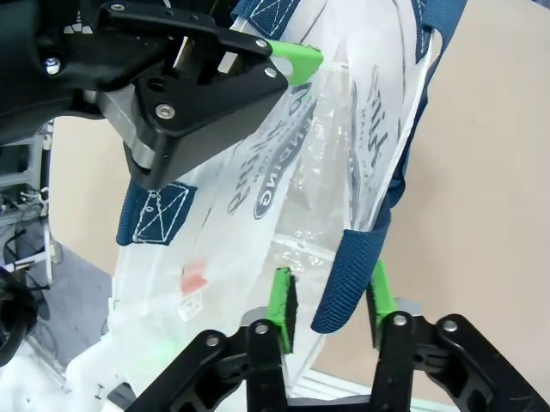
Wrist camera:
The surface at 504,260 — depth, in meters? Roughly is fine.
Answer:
Looks like 0.31 m.
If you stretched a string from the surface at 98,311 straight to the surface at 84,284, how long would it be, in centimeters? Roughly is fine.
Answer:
Somewhere around 21 cm.
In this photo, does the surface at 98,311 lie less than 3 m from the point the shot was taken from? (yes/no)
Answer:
yes
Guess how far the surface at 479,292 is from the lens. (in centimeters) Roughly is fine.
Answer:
32 cm, roughly.
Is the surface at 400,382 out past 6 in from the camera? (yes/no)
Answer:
no
